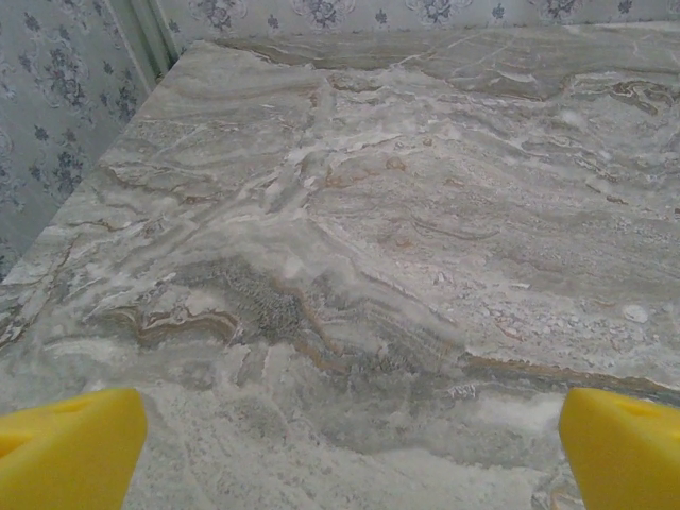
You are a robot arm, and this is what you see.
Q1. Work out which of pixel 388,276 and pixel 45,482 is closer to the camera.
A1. Pixel 45,482.

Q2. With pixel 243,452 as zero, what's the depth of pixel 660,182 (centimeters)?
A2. 8.1 cm.

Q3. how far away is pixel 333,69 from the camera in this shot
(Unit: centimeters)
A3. 39.0 cm.

